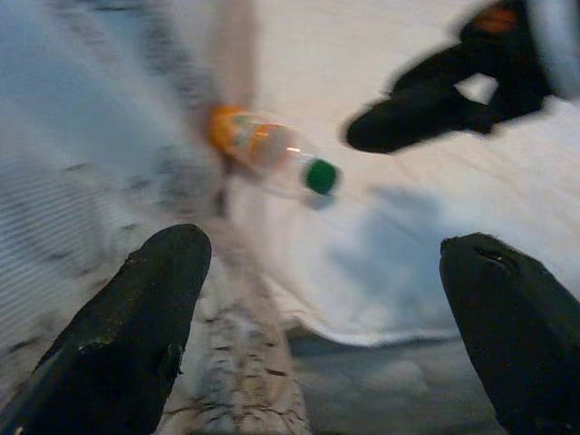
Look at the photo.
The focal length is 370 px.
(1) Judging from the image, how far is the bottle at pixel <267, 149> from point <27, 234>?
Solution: 0.261 metres
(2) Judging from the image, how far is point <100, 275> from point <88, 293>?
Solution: 0.009 metres
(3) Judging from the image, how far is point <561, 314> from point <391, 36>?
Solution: 0.575 metres
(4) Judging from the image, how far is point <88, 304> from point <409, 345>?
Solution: 0.292 metres
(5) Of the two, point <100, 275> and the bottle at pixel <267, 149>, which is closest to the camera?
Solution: point <100, 275>
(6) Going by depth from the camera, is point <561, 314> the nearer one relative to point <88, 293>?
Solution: yes
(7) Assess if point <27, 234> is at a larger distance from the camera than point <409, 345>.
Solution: no
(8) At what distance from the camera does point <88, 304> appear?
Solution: 0.066 metres
